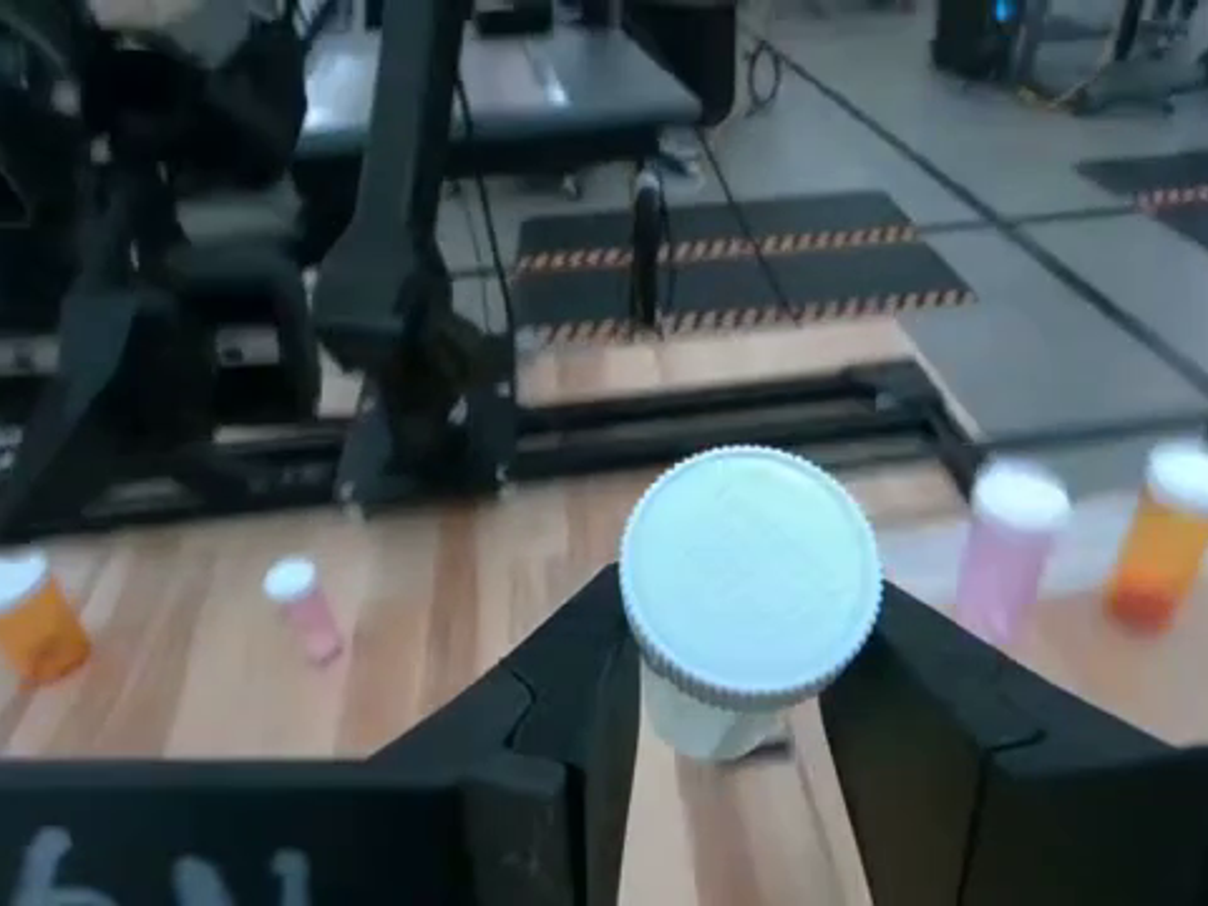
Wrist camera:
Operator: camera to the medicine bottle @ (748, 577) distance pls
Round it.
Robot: 3 in.
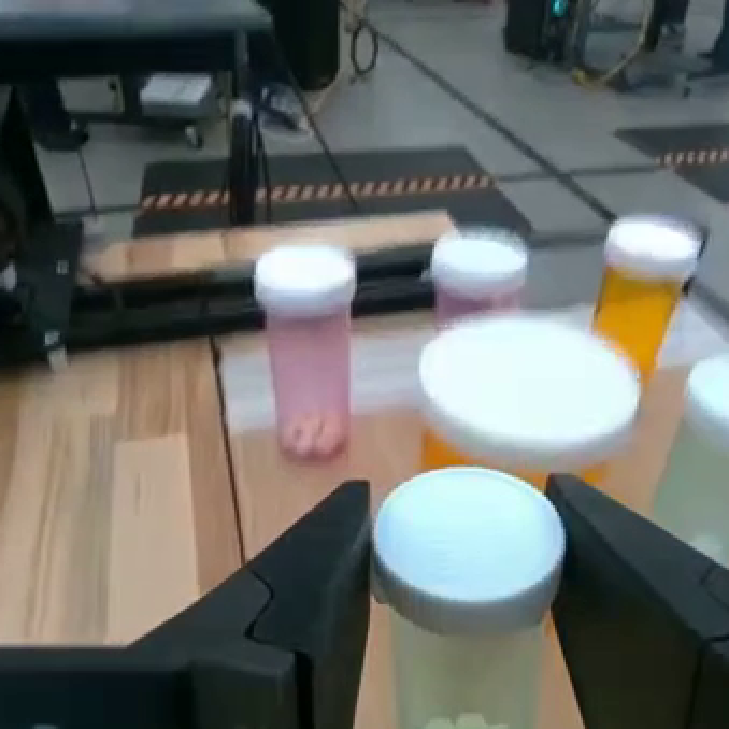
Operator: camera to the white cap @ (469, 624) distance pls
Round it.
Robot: 3 in.
